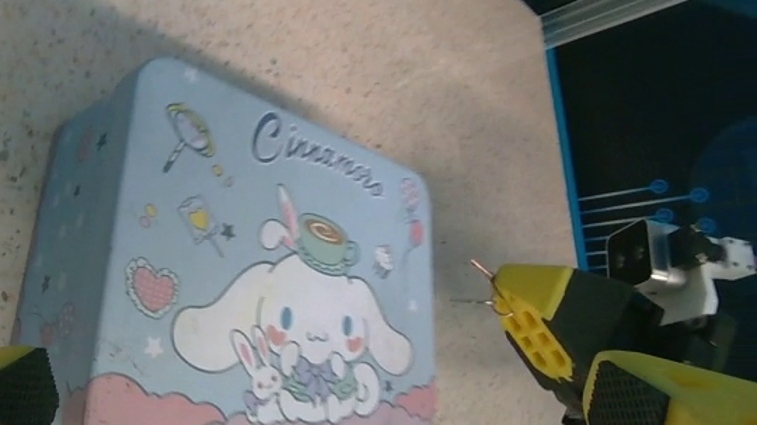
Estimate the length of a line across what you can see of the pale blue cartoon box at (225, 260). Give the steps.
Real size ≈ 18.4 cm
Endpoints: (28, 266), (431, 255)
Apparent size = √((431 − 28)² + (266 − 255)²) = 403 px
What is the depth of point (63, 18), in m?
0.24
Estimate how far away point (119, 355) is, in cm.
15.4
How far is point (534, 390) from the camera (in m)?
0.51
